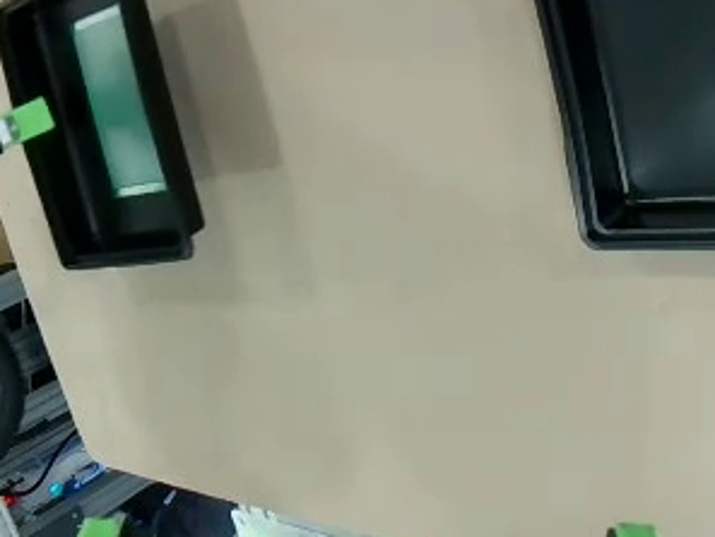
Answer this for the image: the spot at (545, 254) closer to the camera than the spot at (155, 331)? Return a boolean.

True

Answer this for the image: the spot at (487, 432) closer to the camera than the spot at (643, 388)? Return a boolean.

False

Answer this for the image: the spot at (485, 384) closer to the camera than the spot at (128, 398)? Return a boolean.

True

Depth reading at the spot at (593, 369) in metres? Answer in a sentence.

Looking through the camera, the spot at (593, 369) is about 0.433 metres away.

How far is the spot at (643, 388) from the spot at (487, 432) in metres? Answer in a sentence.

Taking depth into account, the spot at (643, 388) and the spot at (487, 432) are 0.110 metres apart.

